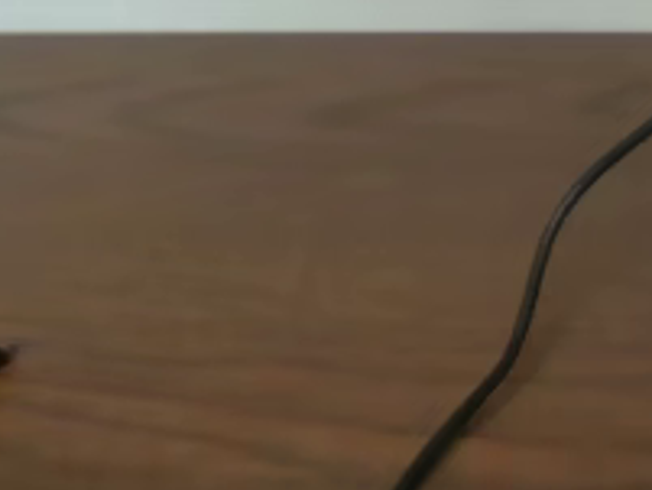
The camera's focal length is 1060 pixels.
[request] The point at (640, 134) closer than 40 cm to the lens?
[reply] Nope
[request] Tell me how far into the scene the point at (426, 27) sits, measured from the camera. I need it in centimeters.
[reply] Somewhere near 60.5 cm.
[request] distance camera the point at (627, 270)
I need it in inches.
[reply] Around 15.8 in.
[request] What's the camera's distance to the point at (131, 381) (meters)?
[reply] Close to 0.383 m.
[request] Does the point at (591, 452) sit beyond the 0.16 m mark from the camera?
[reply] Yep
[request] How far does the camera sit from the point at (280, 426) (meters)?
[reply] The depth is 0.353 m.
